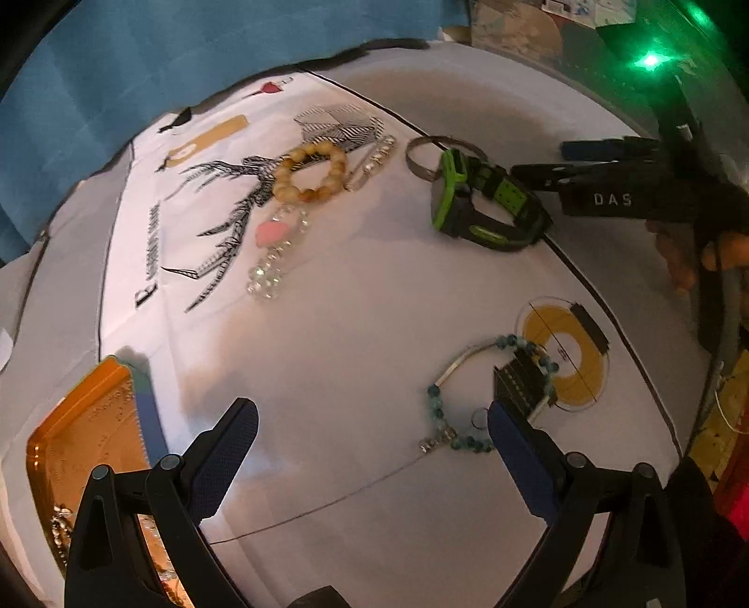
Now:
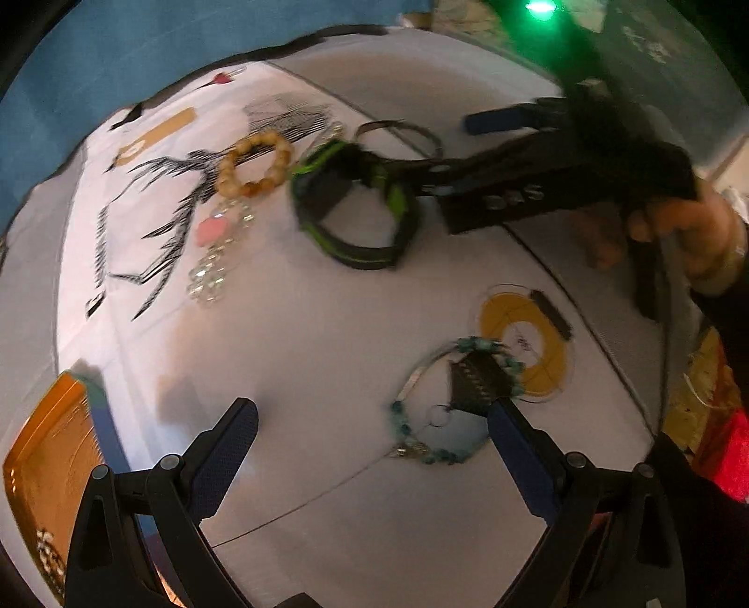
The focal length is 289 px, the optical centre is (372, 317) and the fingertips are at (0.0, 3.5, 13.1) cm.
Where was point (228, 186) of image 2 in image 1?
[285, 192]
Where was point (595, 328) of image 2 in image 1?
[631, 345]
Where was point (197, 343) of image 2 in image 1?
[250, 337]
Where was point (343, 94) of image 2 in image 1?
[392, 109]
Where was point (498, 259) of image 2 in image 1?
[543, 274]
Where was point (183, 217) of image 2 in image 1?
[239, 219]
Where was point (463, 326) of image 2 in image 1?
[506, 329]
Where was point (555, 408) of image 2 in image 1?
[588, 418]
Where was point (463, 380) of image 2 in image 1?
[506, 386]
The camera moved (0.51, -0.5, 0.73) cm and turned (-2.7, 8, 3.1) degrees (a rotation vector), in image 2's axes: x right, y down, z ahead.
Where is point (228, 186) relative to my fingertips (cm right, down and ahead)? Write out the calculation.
Match in image 1: (285, 192)
Lens distortion: too large to triangulate
Depth ≈ 15.3 cm
Right of the camera ≈ -9.1 cm
Down from the camera ≈ -8.3 cm
Offset = (right, down, depth) - fingertips = (-9.1, -8.3, 15.3) - (0.0, 3.5, 13.1) = (-9.1, -11.8, 2.2) cm
Would closing now pinch that exact spot? no
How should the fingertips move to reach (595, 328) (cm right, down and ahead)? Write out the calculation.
Match in image 1: (631, 345)
Lens distortion: too large to triangulate
Depth ≈ 13.2 cm
Right of the camera ≈ 13.1 cm
Down from the camera ≈ 0.6 cm
Offset = (right, down, depth) - fingertips = (13.1, 0.6, 13.2) - (0.0, 3.5, 13.1) = (13.1, -2.9, 0.1) cm
Would closing now pinch that exact spot? no
